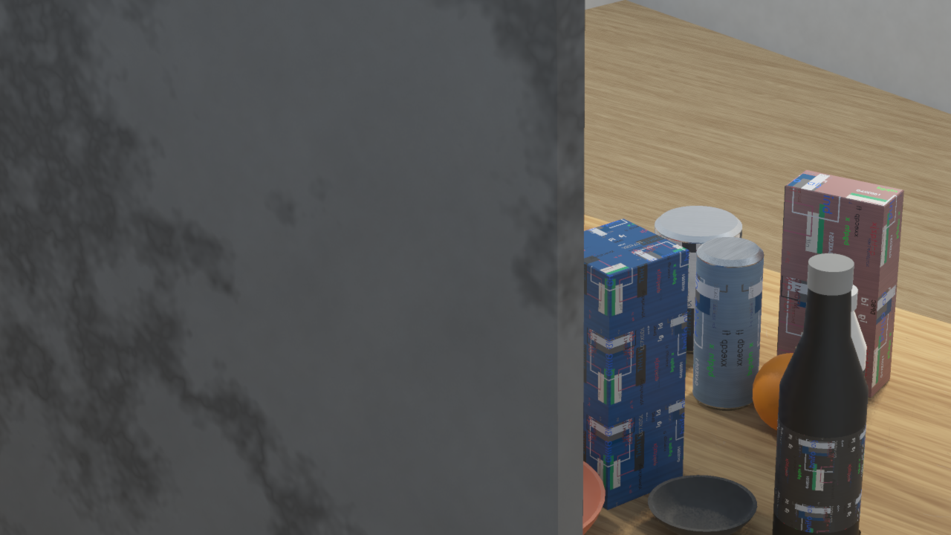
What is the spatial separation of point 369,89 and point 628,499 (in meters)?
0.632

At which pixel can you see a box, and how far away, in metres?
(854, 235), 1.618 metres

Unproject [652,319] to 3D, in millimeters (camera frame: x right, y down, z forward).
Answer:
(128, 38, 1474)

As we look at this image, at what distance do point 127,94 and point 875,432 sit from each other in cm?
75.7

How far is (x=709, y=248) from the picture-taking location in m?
1.615

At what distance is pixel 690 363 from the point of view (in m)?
1.727

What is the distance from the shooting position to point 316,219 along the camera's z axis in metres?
1.027

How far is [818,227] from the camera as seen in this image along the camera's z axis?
1.634 metres

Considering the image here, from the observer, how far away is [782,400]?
138.7 centimetres

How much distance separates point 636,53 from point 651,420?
11.213 feet

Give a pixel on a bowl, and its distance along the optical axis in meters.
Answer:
[702, 505], 1.509 meters

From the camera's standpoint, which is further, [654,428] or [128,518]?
[654,428]

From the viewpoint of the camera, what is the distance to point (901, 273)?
369.8cm

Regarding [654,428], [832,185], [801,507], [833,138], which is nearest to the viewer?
[801,507]

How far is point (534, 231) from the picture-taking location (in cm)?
93.1

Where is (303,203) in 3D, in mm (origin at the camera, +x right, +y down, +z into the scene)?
(-87, -32, 1029)

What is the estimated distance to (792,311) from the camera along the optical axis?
1.676m

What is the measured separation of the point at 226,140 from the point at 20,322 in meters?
0.255

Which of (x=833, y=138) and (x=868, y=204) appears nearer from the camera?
(x=868, y=204)
